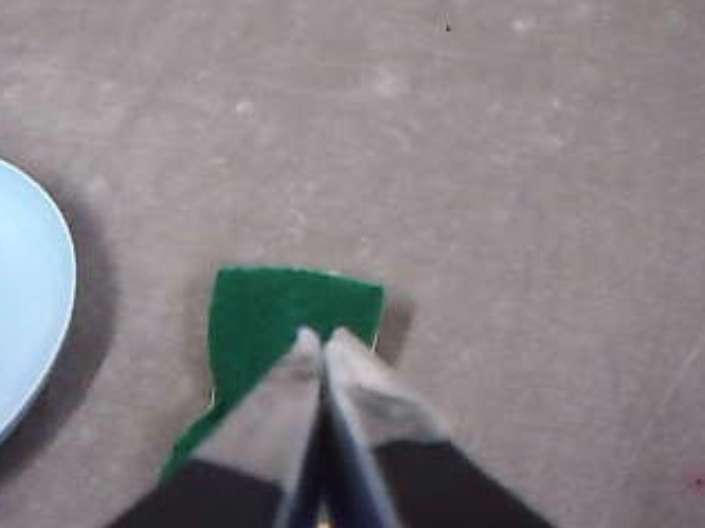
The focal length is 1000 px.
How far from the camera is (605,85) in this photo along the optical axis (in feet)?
1.653

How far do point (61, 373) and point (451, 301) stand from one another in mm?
161

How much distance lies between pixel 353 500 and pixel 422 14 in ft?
1.547

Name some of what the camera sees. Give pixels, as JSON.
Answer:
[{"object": "sponge", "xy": [288, 319]}]

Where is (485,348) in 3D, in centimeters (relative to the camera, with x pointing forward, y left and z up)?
(40.8, -5.3, -3.4)

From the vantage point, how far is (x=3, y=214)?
1.450 feet

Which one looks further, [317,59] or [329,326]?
[317,59]

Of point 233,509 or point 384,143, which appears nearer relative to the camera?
point 233,509

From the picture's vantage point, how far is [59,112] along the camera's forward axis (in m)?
0.502

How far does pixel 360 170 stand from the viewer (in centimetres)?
47.2

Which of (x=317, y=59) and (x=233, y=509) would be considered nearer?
(x=233, y=509)

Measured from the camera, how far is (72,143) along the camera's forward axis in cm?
48.8

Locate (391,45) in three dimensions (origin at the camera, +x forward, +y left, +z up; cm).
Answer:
(52.9, -2.1, 11.7)

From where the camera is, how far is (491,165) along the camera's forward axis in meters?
0.471

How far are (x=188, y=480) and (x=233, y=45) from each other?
463mm

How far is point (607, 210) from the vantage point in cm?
45.2

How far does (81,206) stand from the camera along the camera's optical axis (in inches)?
18.18

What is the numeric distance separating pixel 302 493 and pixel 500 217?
13.92 inches
